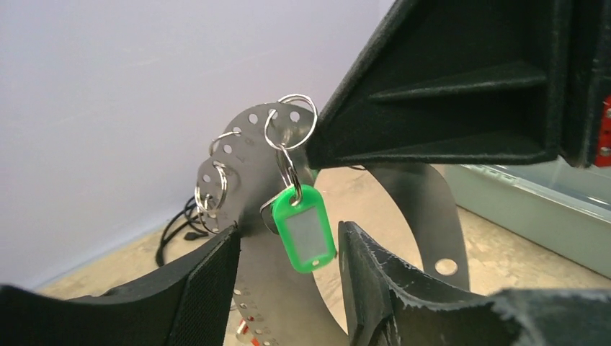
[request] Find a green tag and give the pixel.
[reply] [305, 232]
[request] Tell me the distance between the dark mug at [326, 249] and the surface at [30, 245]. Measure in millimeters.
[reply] not in this picture
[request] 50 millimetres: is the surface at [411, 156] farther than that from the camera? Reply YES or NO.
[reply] YES
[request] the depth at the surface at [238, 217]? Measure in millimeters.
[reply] 137
